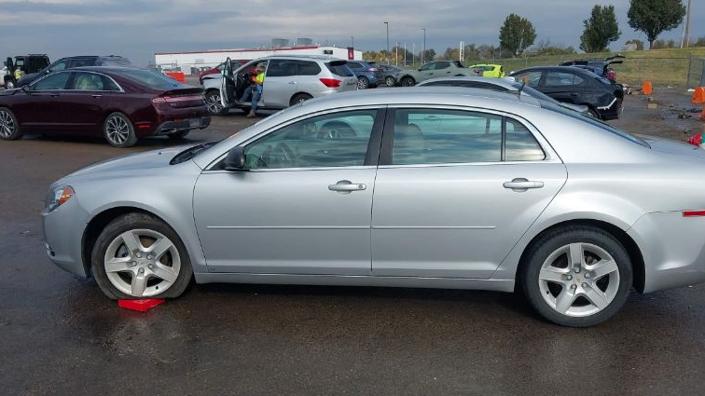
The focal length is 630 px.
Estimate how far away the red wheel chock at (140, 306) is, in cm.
472.3
